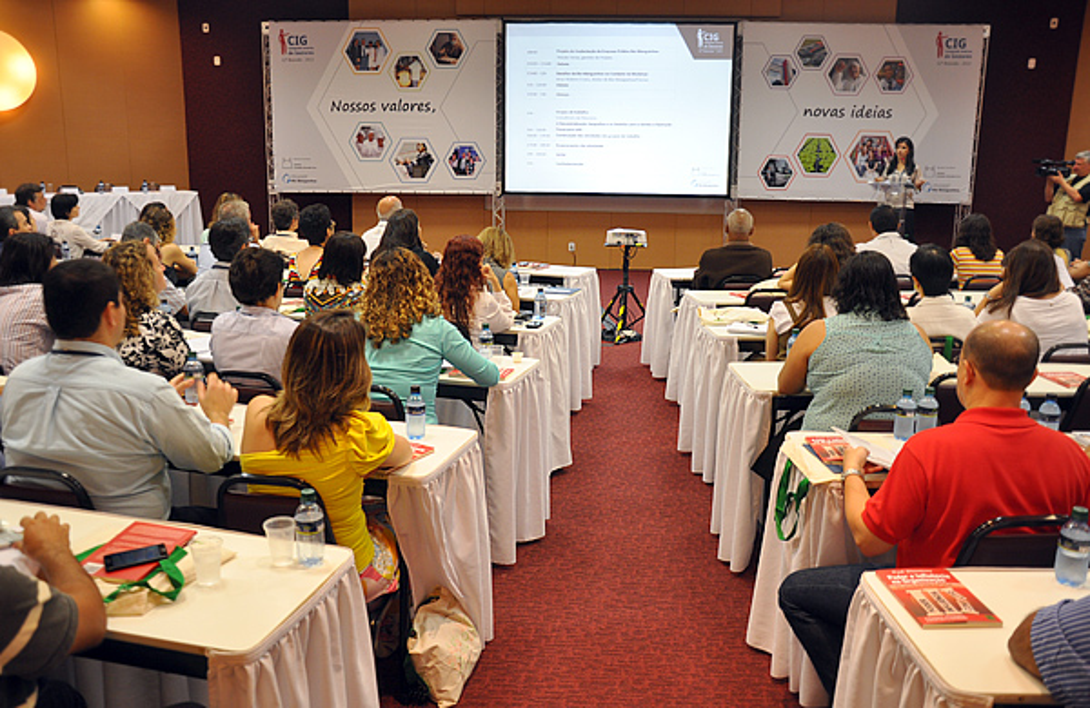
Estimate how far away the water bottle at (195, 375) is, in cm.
336.3
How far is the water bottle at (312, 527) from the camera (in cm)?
212.3
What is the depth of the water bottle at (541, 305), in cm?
556.6
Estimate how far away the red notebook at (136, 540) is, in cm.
212.3
